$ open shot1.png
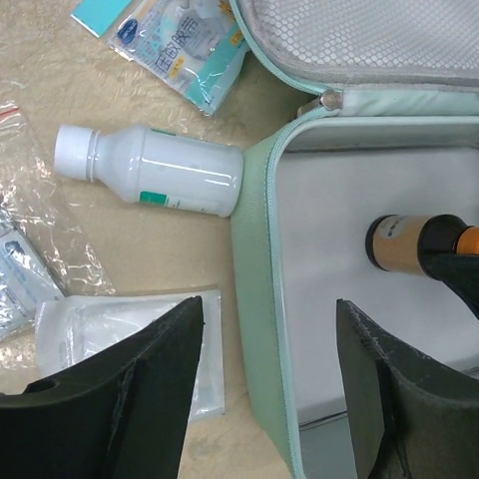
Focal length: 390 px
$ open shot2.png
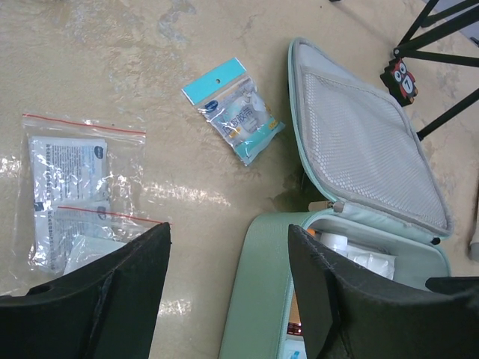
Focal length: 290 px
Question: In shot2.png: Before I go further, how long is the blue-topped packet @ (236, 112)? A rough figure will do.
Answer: 97 mm

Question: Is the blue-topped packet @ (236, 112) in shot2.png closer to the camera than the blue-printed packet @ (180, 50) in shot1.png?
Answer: no

